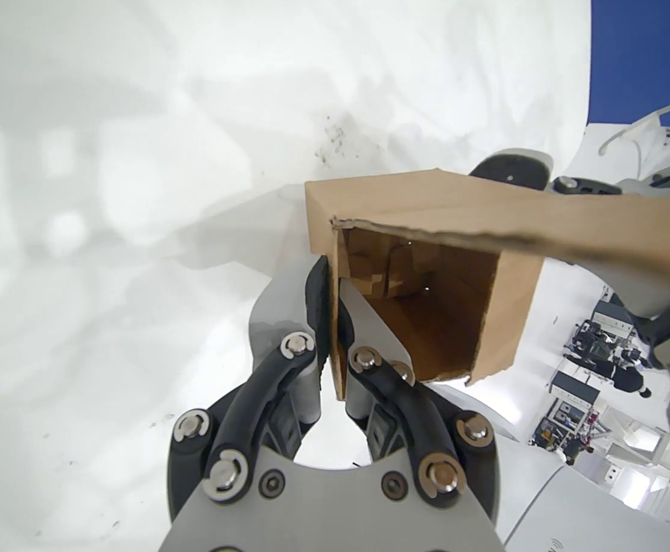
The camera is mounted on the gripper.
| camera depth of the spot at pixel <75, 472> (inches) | 5.3 |
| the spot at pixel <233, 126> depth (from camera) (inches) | 5.3 |
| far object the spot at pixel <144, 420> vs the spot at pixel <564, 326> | spot at pixel <564, 326> |
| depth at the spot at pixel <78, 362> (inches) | 4.9 |
